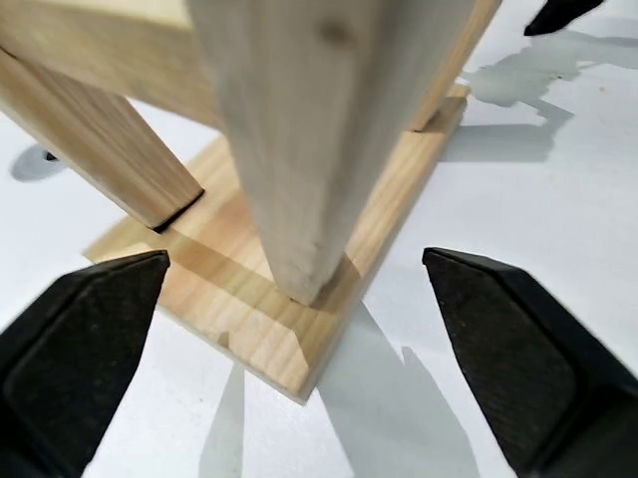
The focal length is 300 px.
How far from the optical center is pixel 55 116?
4.33 inches

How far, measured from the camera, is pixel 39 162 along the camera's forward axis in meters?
0.277

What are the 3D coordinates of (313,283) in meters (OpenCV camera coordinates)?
(-0.002, 0.012, 0.115)

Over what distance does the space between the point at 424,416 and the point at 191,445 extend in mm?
101

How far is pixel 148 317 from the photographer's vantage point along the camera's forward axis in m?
0.087

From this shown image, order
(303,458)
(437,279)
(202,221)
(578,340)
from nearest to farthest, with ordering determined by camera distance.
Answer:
1. (578,340)
2. (437,279)
3. (303,458)
4. (202,221)

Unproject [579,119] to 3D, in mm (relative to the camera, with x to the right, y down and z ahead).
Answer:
(198, -101, 227)

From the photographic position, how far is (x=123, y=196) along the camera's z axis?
14.6cm

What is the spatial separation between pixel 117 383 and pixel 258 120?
0.229 ft

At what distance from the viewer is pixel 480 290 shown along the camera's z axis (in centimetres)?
7.0

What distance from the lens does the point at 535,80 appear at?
0.865 ft

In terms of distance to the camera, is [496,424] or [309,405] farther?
[309,405]

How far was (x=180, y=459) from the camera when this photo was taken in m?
0.128

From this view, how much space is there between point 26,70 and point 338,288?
0.140m

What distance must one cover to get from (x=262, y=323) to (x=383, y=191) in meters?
0.104

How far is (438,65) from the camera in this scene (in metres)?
0.062

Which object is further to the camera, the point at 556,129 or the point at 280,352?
the point at 556,129

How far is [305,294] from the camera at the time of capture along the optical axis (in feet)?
0.431

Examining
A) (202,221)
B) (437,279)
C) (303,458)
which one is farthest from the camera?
(202,221)

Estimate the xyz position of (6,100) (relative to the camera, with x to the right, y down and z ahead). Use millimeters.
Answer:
(-106, -52, 99)

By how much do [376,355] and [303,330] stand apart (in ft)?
0.126

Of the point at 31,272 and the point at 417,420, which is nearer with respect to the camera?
the point at 417,420
